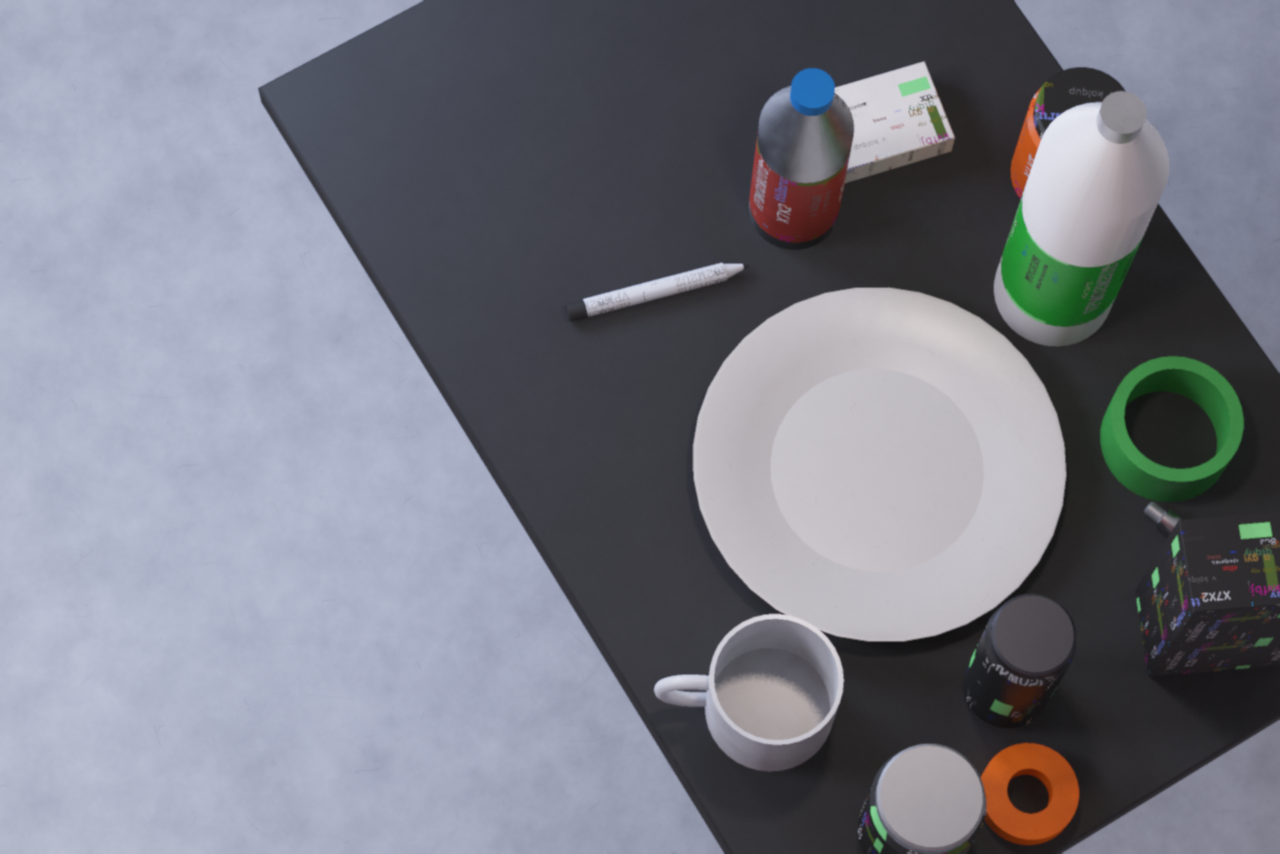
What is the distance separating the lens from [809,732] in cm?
203.1

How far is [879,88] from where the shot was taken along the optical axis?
2.251 meters

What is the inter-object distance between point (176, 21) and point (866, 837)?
154.0 cm

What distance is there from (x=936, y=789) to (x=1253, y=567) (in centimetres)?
25.5

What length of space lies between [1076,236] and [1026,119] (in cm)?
17.7

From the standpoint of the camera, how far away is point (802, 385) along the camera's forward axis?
2194 mm

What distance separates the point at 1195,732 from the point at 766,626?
318 mm

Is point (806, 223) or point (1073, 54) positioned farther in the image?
point (1073, 54)

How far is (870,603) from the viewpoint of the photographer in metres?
2.134

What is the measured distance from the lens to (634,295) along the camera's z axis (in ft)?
7.242

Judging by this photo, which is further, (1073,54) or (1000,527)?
(1073,54)

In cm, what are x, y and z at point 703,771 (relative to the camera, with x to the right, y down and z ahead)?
(4.4, 24.1, 210.5)

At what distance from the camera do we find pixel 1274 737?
300.1 centimetres

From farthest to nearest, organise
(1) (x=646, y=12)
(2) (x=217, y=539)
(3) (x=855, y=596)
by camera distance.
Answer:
(2) (x=217, y=539) > (1) (x=646, y=12) > (3) (x=855, y=596)

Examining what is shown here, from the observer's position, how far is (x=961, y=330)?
7.205ft

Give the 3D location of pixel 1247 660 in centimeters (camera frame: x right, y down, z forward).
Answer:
(42.7, 16.4, 211.3)

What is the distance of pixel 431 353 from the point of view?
7.232ft
